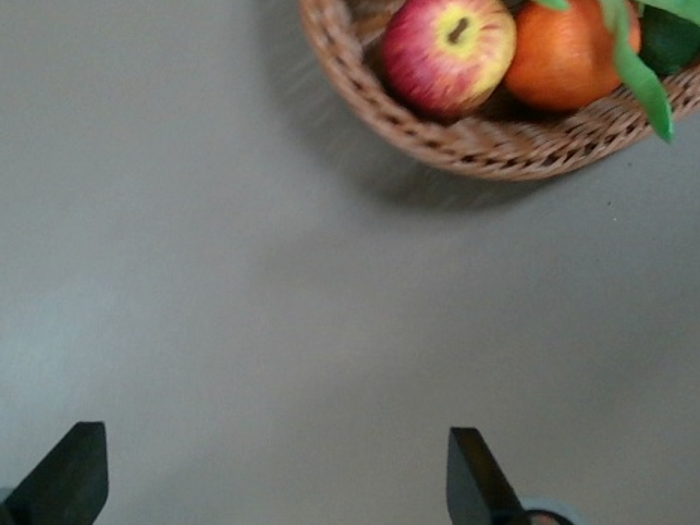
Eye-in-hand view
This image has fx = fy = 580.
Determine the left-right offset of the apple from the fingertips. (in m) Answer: Right by 0.08 metres
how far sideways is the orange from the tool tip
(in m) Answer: Right by 0.15 metres
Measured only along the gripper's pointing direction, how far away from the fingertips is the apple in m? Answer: 0.16 metres
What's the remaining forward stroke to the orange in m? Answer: 0.16 metres
